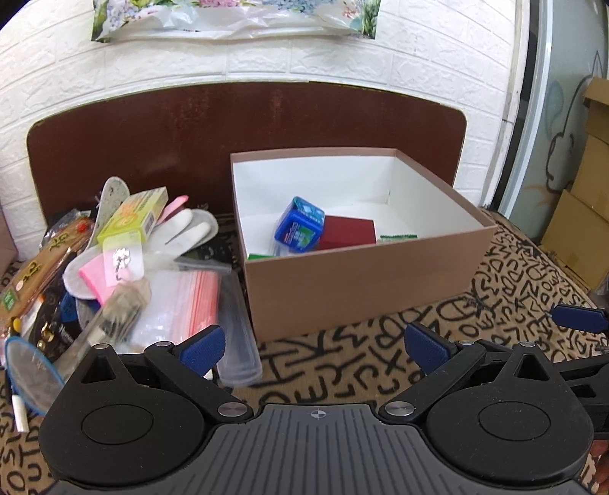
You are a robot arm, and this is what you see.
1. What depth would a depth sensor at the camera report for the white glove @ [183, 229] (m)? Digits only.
0.336
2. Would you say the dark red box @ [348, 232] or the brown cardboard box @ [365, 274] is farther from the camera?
dark red box
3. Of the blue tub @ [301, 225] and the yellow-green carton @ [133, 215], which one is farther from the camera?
blue tub
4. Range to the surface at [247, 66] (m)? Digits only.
0.365
